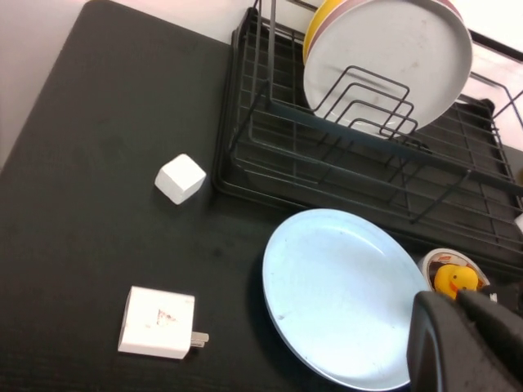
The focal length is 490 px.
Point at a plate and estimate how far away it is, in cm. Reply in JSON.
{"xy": [414, 44], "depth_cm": 56.3}
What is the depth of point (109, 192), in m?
0.49
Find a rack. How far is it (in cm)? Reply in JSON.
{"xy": [436, 185], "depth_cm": 67.0}
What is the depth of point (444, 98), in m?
0.60
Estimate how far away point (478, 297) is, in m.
0.11
